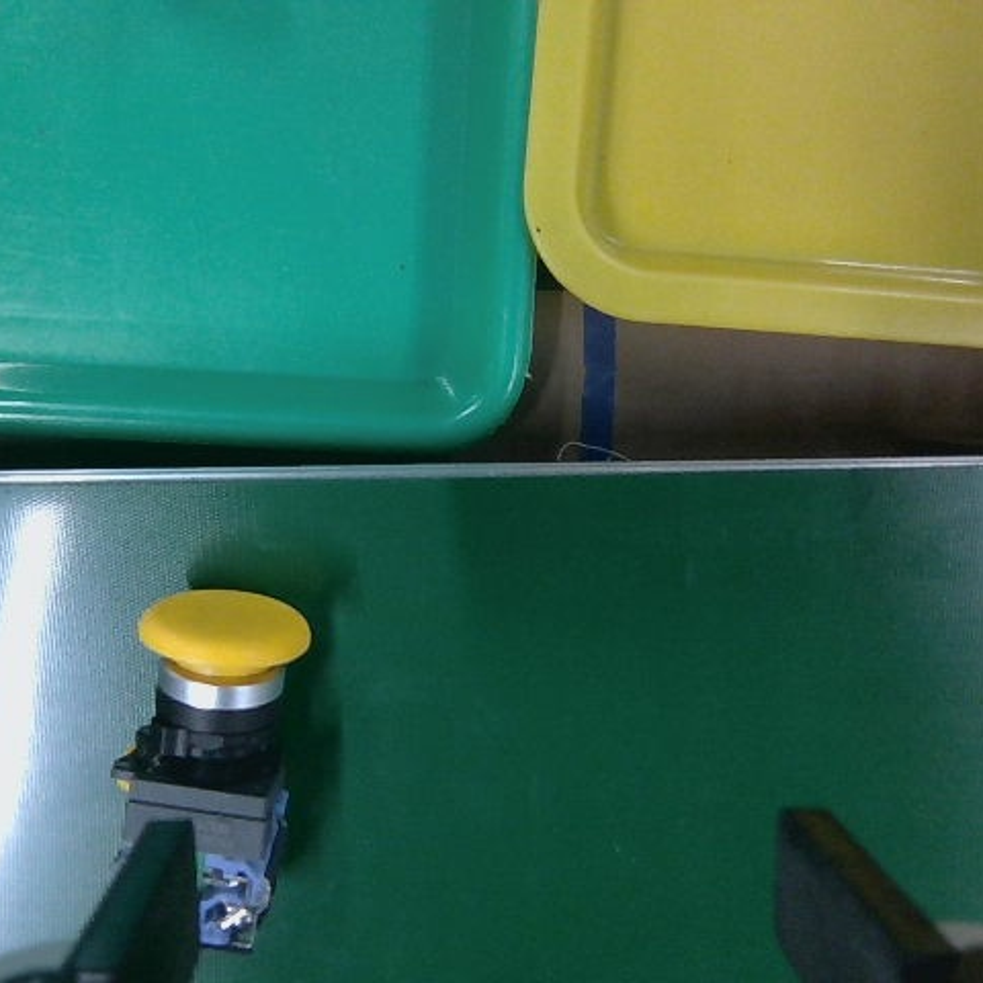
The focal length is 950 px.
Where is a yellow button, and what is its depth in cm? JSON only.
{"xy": [222, 635], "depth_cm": 21.2}
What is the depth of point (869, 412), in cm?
30.0
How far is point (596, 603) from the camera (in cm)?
23.4
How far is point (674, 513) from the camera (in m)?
0.231
